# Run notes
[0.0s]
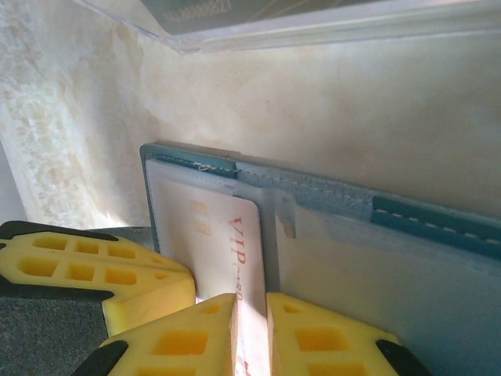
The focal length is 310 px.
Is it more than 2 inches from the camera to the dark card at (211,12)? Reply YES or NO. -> YES
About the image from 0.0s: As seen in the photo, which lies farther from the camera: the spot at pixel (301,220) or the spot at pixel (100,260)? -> Probably the spot at pixel (100,260).
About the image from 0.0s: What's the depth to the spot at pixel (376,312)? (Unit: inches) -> It's roughly 2.8 inches from the lens.
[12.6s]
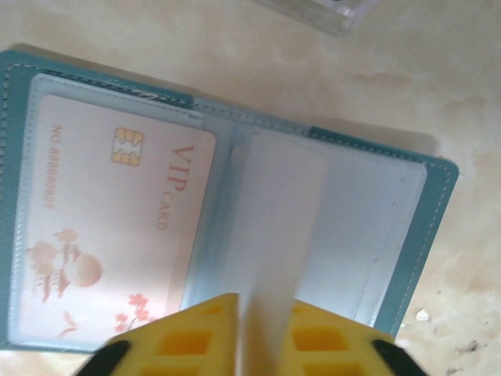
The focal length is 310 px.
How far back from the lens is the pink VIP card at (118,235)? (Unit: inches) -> Depth: 4.0 inches.
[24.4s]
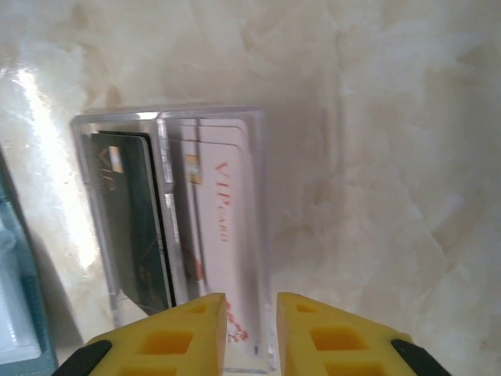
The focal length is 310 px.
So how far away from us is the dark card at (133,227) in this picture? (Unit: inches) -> That's 5.0 inches.
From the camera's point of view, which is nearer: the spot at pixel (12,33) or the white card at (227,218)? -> The white card at (227,218) is the nearer one.
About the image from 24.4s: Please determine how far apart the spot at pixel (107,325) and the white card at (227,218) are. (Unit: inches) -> Straight line: 5.0 inches.
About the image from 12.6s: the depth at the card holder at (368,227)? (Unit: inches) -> Around 5.0 inches.
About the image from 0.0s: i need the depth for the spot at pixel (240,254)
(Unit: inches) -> The spot at pixel (240,254) sits about 3.7 inches away.
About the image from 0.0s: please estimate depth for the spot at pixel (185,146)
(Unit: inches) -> 4.4 inches from the camera.
